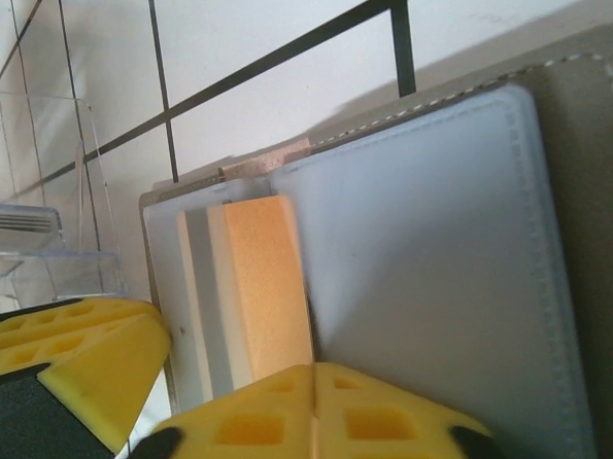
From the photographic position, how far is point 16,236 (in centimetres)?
17.7

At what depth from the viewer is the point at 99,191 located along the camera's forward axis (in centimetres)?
20.9

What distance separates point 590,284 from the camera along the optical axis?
6.1 cm

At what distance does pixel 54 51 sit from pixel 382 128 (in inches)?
9.36

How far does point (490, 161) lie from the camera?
63 millimetres

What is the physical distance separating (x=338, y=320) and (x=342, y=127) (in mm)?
44

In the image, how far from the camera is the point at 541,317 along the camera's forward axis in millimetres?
61

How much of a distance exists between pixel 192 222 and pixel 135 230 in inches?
3.01

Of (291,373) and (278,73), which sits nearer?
(291,373)

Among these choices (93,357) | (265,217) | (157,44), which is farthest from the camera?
(157,44)

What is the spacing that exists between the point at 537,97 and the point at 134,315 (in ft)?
0.44

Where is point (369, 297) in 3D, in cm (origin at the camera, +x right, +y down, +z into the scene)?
(1.3, 1.4, 8.3)

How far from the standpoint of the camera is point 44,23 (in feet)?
0.79

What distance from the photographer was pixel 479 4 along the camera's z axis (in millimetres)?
70

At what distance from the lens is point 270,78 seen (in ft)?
0.36

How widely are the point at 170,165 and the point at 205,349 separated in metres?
0.07

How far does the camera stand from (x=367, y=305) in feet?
0.27

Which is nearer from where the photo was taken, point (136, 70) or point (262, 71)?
point (262, 71)

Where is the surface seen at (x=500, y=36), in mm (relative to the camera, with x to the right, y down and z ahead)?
(33, -33, 68)

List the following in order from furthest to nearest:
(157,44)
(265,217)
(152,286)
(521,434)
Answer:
(152,286) > (157,44) > (265,217) > (521,434)

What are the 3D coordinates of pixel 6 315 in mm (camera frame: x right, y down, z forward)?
(-117, 34, 157)

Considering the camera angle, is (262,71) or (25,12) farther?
(25,12)

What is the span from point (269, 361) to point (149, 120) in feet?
0.36
